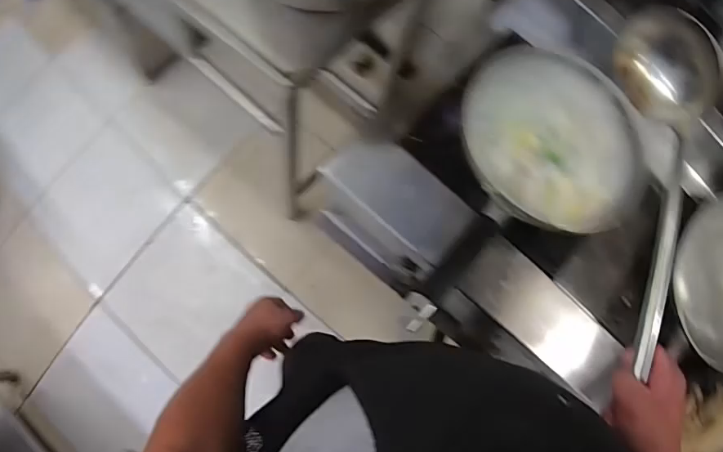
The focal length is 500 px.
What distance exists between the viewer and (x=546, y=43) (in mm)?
824

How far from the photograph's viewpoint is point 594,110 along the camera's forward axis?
0.689 metres

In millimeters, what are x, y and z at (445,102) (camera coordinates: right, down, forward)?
(123, -184, 726)

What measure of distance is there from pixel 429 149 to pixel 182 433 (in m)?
0.505

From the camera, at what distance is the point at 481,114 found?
0.666m

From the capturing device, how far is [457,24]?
87.2 centimetres

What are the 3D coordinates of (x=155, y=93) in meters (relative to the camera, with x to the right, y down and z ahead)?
(-0.677, -0.430, 1.500)

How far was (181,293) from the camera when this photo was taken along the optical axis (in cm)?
128.5

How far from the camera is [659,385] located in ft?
1.314

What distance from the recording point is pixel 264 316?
62.9cm

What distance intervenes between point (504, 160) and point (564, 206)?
0.342ft

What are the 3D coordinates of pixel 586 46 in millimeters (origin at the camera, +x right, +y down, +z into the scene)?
(400, -332, 807)

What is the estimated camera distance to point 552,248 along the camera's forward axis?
0.677 metres

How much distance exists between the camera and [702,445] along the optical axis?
62.1cm
